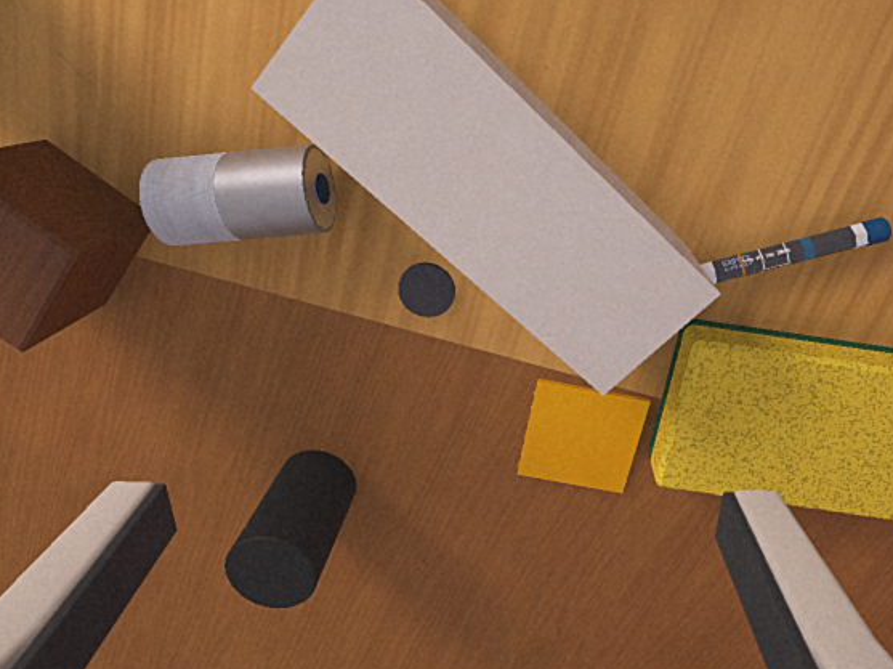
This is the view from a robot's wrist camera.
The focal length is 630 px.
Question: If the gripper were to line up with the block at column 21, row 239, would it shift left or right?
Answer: My answer: left.

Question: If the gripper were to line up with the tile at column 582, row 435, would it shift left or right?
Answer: My answer: right.

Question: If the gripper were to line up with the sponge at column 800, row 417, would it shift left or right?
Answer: My answer: right.

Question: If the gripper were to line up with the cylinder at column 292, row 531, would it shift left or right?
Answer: My answer: left.

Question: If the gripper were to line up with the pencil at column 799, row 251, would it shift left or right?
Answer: My answer: right.

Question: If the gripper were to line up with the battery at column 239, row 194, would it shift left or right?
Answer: My answer: left.

